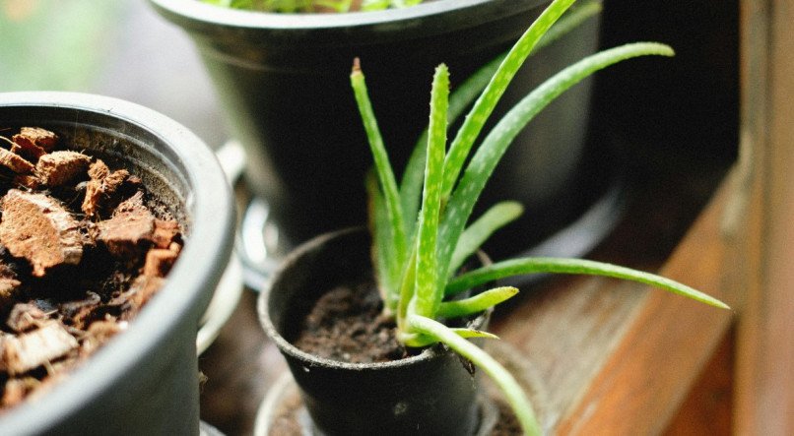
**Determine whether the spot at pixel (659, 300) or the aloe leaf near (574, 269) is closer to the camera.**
aloe leaf near (574, 269)

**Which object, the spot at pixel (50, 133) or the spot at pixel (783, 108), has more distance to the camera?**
spot at pixel (783, 108)

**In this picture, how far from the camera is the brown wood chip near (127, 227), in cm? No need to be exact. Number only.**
37

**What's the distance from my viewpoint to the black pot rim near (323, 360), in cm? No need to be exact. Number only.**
40

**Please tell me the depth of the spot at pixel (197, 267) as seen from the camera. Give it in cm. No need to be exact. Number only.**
32

